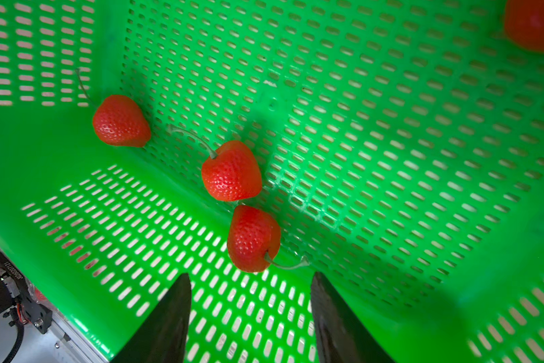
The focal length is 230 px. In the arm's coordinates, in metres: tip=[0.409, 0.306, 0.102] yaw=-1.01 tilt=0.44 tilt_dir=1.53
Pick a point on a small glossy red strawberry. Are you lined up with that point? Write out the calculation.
Small glossy red strawberry: at (254, 229)
Spot straight below the gripper: (287, 209)
Error right in the image ≈ -0.018 m
Error up in the image ≈ -0.008 m
Image right, in the arm's axes = (cos(yaw), sin(yaw)) = (cos(-1.01), sin(-1.01)) = (0.532, -0.847)
Image up, in the arm's axes = (-sin(yaw), cos(yaw)) = (0.847, 0.532)
Move = error right × image right + error up × image up = -0.018 × (0.532, -0.847) + (-0.008) × (0.847, 0.532) = (-0.016, 0.011) m
Goal = tip + move = (0.409, 0.306) + (-0.016, 0.011) = (0.393, 0.317) m
Distance to move = √((-0.016)² + 0.011²) = 0.019 m
Lined up (within 0.02 m)? 0.019 < 0.02, so yes
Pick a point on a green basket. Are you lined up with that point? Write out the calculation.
Green basket: at (403, 124)
Spot straight below the gripper: (287, 209)
Error right in the image ≈ 0.064 m
Error up in the image ≈ 0.061 m
Image right, in the arm's axes = (cos(yaw), sin(yaw)) = (cos(-1.01), sin(-1.01)) = (0.532, -0.847)
Image up, in the arm's axes = (-sin(yaw), cos(yaw)) = (0.847, 0.532)
Move = error right × image right + error up × image up = 0.064 × (0.532, -0.847) + 0.061 × (0.847, 0.532) = (0.086, -0.022) m
Goal = tip + move = (0.409, 0.306) + (0.086, -0.022) = (0.495, 0.284) m
Distance to move = √(0.086² + (-0.022)²) = 0.089 m
Lined up (within 0.02 m)? 0.089 ≥ 0.02, so no
